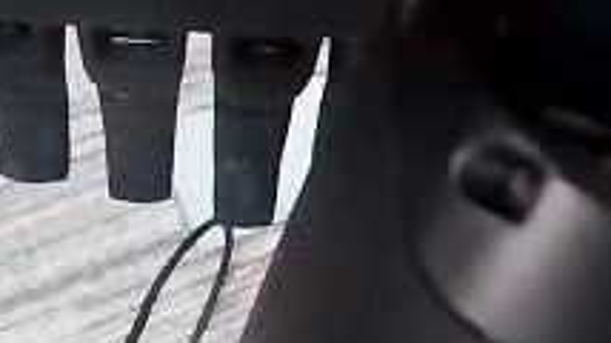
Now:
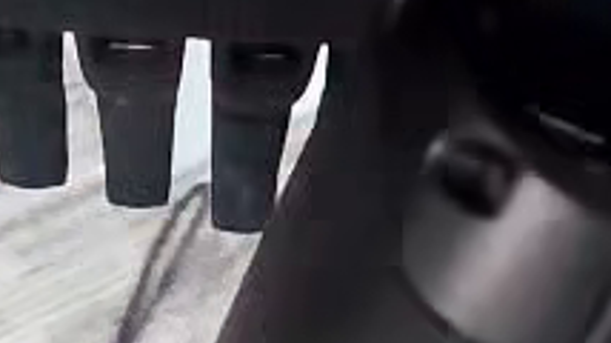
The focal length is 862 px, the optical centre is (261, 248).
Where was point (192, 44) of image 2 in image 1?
on the gripper
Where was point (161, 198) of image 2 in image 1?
on the gripper
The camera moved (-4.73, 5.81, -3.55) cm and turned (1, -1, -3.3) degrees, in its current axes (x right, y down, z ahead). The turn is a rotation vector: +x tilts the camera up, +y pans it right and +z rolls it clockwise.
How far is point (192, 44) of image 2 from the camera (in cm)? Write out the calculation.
In image 1: it moves with the camera, so can't triangulate
Estimated depth ≈ 7.2 cm
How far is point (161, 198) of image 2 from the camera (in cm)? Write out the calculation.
In image 1: it moves with the camera, so can't triangulate
Estimated depth ≈ 6.9 cm
